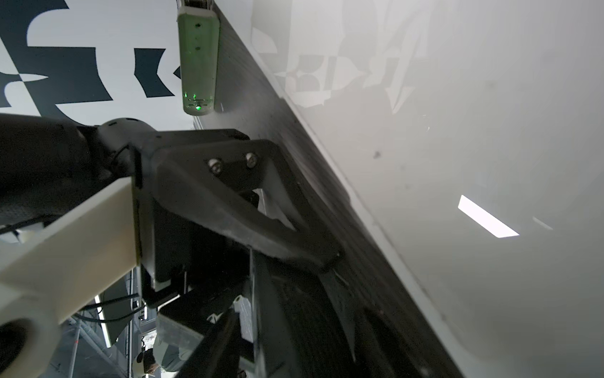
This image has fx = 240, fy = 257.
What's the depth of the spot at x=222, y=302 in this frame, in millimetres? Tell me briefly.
About 145 millimeters from the camera.

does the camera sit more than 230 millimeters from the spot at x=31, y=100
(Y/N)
Y

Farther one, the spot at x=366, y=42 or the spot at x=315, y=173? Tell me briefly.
Probably the spot at x=315, y=173.

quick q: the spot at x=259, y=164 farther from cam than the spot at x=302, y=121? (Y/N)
Y

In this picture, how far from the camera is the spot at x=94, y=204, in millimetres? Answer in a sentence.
The spot at x=94, y=204 sits about 104 millimeters away.

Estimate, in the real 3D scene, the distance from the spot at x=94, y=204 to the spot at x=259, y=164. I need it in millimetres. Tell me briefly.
About 72 millimeters.

